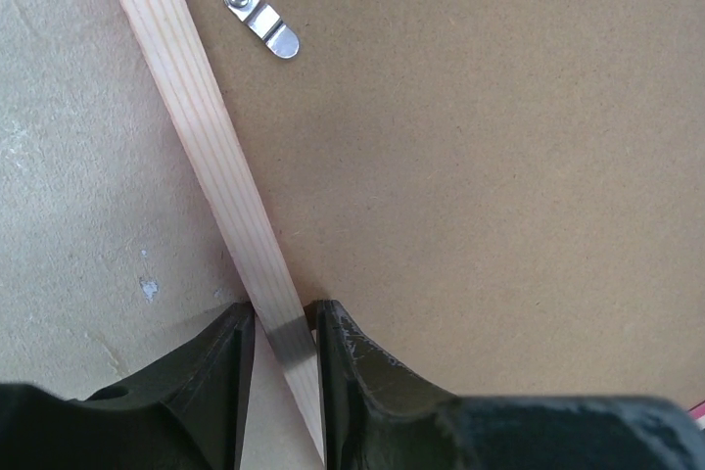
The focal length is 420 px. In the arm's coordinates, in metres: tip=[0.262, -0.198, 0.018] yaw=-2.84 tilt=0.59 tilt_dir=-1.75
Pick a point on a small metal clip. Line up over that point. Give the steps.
Small metal clip: pixel (260, 26)
Where the gripper would land: (286, 310)
Error right in the image ~ -0.008 m
Error up in the image ~ 0.089 m
Image right, in the arm's axes = (cos(yaw), sin(yaw)) = (cos(-2.84), sin(-2.84)) = (-0.955, -0.297)
Image up, in the arm's axes = (-sin(yaw), cos(yaw)) = (0.297, -0.955)
Move = error right * image right + error up * image up = -0.008 * (-0.955, -0.297) + 0.089 * (0.297, -0.955) = (0.034, -0.083) m
Target = tip + move = (0.262, -0.198) + (0.034, -0.083) = (0.296, -0.281) m
Distance to move = sqrt(0.034**2 + (-0.083)**2) = 0.090 m
Lined up before moving (within 0.02 m)? 0.090 >= 0.02, so no
